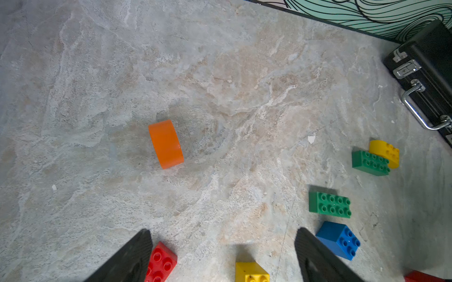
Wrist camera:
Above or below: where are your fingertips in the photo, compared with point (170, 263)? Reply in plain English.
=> In the photo, the fingertips are above point (170, 263).
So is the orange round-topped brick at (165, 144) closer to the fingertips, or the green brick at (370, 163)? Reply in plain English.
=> Closer one's the orange round-topped brick.
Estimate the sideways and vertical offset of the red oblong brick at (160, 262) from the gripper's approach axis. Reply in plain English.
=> Go 74 mm left and 113 mm down.
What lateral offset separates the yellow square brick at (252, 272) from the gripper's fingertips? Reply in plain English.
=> 36 mm right, approximately.
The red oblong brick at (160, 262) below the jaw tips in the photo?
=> Yes.
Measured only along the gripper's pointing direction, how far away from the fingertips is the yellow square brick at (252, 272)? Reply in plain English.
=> Roughly 46 mm.
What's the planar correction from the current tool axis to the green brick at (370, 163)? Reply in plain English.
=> Shift 273 mm right and 74 mm down.
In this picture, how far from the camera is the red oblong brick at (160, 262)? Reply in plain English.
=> 187 mm.
